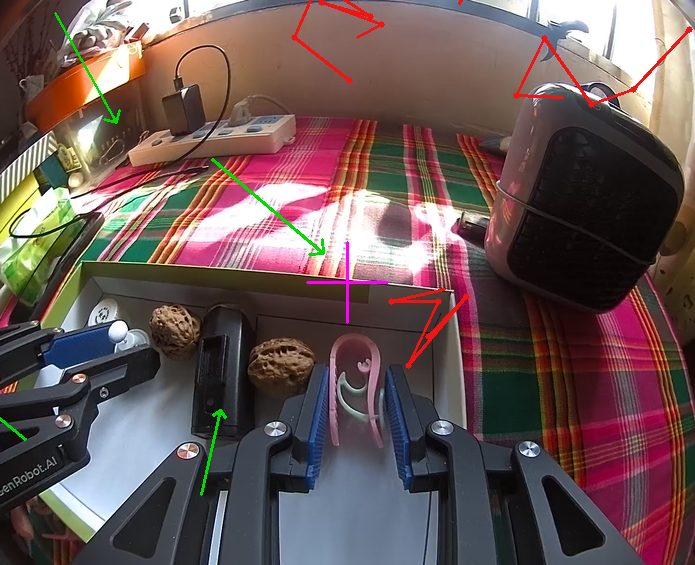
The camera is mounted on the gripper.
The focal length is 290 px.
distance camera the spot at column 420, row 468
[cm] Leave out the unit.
6.4
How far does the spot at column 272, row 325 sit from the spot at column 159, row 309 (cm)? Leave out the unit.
6.1
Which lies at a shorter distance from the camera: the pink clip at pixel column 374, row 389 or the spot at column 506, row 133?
pink clip at pixel column 374, row 389
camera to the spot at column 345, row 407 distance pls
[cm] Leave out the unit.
11.0
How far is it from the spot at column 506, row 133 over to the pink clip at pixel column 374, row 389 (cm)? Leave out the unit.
42.8
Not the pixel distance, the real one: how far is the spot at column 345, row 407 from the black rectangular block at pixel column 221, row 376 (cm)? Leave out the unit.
5.4
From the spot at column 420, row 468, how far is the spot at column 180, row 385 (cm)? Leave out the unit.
12.3
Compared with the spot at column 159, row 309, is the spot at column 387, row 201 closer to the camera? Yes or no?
no
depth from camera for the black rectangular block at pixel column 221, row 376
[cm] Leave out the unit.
11.0
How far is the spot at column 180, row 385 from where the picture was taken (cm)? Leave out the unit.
12.6
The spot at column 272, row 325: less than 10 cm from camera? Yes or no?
no
